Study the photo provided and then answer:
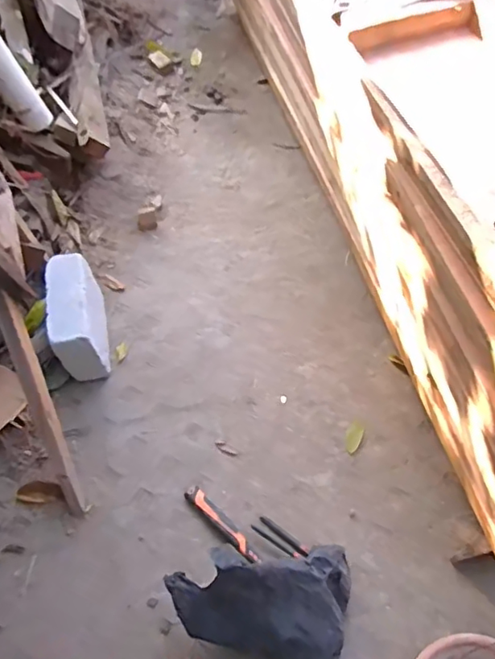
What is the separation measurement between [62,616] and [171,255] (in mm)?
1042

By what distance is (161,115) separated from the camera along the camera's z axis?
2.08m

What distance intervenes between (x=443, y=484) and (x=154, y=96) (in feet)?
5.61

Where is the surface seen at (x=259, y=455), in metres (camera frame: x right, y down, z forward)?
(0.031, 0.323, 1.365)

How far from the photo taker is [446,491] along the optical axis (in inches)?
49.74

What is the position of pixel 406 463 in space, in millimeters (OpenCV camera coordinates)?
(403, 338, 1315)

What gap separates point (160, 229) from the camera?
180.4cm

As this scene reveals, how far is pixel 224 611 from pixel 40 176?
1.38 metres

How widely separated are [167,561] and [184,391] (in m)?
0.44

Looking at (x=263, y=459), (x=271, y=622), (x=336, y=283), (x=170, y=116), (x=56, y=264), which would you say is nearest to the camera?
(x=271, y=622)

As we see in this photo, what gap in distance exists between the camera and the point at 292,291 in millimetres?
1655

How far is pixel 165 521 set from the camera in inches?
50.77

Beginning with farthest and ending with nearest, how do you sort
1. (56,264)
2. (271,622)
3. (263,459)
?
(56,264) → (263,459) → (271,622)

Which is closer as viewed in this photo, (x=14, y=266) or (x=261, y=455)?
(x=14, y=266)

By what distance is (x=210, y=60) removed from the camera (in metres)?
2.29

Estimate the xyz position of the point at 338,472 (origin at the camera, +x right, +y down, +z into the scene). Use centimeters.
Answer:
(22.9, 36.1, 132.0)

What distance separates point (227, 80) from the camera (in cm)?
222.1

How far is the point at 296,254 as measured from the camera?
175.5 centimetres

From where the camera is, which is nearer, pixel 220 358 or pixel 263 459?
pixel 263 459

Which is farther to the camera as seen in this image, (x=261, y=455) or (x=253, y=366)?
(x=253, y=366)

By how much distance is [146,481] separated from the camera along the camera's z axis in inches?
53.28

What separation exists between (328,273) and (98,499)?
930mm

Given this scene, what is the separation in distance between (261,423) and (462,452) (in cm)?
51.0
